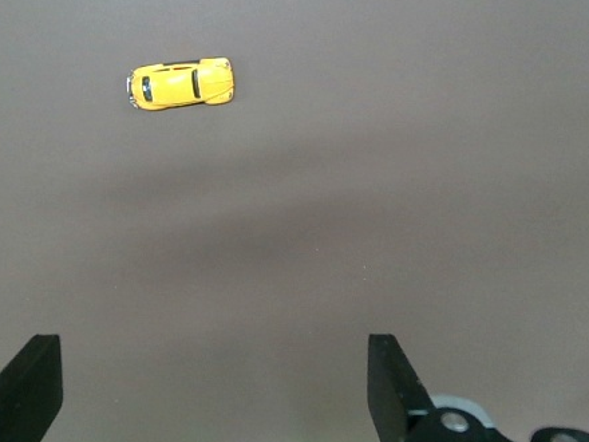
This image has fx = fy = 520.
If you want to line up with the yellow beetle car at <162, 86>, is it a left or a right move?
left
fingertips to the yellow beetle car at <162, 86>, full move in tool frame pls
7.8 cm left, then 9.1 cm up, then 37.3 cm forward.
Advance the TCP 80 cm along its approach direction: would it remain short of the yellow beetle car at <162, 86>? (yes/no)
No.
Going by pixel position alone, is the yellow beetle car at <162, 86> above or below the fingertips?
Above.
